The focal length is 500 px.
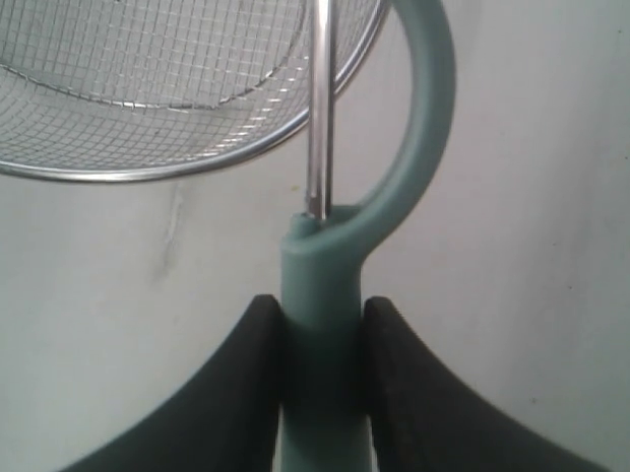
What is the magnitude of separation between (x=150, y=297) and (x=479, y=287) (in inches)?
6.79

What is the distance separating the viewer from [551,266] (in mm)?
248

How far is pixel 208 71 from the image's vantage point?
26.5cm

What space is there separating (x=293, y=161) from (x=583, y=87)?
0.15 m

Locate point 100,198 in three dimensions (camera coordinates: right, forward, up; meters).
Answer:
(-0.119, 0.278, 0.021)

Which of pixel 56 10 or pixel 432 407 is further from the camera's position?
pixel 56 10

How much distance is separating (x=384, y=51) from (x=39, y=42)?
19.2 centimetres

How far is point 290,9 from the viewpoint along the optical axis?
0.846 feet

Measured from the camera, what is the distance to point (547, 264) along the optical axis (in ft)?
0.81

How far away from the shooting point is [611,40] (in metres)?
0.24

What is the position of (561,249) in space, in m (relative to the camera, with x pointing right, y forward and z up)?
(0.120, 0.247, -0.006)

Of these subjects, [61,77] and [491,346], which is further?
[61,77]

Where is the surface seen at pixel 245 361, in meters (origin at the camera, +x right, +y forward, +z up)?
(-0.012, 0.089, -0.022)

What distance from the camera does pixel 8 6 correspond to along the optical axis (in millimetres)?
281

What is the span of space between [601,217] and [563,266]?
0.097ft

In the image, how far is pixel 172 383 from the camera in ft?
0.90

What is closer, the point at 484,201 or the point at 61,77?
the point at 484,201

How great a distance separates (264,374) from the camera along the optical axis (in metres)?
0.09

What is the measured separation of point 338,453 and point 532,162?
19.0 cm

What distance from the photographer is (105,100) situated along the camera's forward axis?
27.5 centimetres

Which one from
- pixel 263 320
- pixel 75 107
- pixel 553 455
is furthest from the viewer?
pixel 75 107

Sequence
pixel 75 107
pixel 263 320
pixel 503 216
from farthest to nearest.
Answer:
pixel 75 107
pixel 503 216
pixel 263 320

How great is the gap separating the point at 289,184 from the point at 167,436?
203 millimetres
